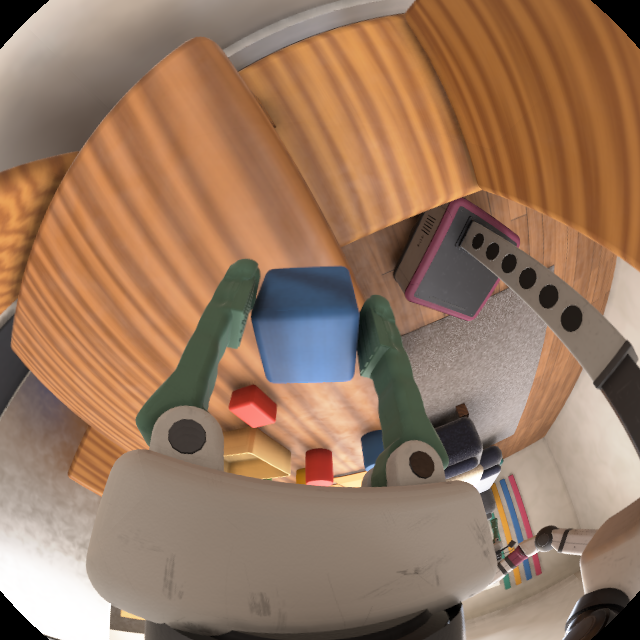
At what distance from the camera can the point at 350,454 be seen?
19.31 inches

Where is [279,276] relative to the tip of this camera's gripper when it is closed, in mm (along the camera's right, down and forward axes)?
(-16, -14, 0)

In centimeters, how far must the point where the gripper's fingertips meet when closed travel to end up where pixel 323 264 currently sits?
10.9

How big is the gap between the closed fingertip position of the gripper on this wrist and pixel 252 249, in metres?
0.119

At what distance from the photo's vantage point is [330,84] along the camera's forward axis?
312 millimetres

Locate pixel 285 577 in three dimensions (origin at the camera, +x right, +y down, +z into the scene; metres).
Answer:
(-0.005, 0.040, 0.024)

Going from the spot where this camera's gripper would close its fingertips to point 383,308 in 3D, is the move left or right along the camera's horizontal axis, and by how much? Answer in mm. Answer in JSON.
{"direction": "right", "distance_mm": 38}

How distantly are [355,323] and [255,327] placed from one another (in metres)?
0.045

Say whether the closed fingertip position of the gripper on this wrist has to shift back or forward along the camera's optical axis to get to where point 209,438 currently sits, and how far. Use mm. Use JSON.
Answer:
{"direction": "back", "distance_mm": 84}

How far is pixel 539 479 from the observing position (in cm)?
246.5

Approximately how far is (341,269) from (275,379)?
71 millimetres

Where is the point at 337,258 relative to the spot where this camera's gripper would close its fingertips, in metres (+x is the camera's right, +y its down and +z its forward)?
(0.023, -0.050, 0.104)

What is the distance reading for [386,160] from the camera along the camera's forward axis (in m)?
0.403

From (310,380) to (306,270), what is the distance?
61mm

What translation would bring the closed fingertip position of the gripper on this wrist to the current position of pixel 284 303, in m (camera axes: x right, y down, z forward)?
(-0.010, 0.002, -0.022)

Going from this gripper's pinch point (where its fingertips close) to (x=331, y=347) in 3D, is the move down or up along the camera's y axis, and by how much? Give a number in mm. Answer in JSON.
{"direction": "down", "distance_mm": 23}

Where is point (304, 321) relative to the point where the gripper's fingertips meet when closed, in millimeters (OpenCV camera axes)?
(-1, 11, -25)

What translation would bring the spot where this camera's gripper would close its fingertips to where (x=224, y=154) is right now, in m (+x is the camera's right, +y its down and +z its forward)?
(-0.074, -0.128, 0.034)

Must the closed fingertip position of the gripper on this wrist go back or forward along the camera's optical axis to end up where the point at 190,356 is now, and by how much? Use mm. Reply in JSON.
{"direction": "back", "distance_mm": 65}

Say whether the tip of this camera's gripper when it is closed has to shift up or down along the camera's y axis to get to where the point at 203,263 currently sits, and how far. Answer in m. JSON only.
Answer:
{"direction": "up", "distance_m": 0.046}
